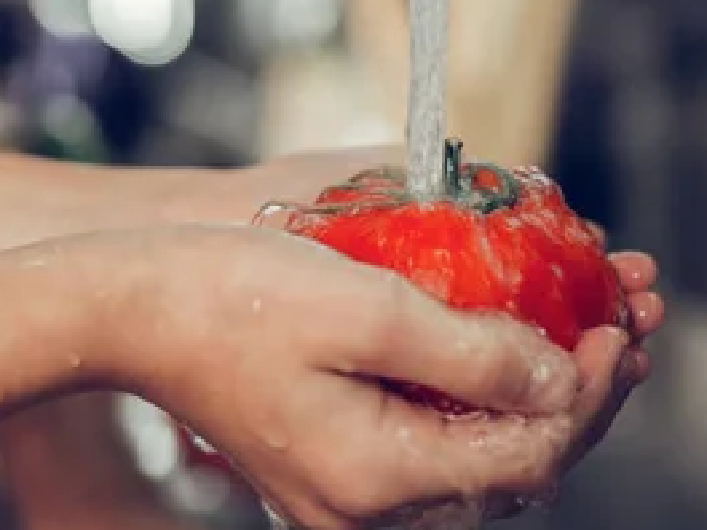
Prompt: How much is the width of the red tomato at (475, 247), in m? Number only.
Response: 0.092

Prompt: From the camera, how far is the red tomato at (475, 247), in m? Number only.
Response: 0.806

